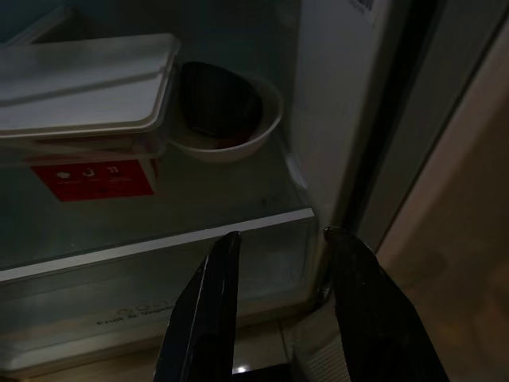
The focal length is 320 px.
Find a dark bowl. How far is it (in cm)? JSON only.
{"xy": [221, 105], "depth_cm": 36.9}
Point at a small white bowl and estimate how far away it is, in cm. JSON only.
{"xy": [196, 145], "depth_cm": 35.8}
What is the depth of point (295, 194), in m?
0.371
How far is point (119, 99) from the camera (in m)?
0.278
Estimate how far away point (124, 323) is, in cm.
48.8
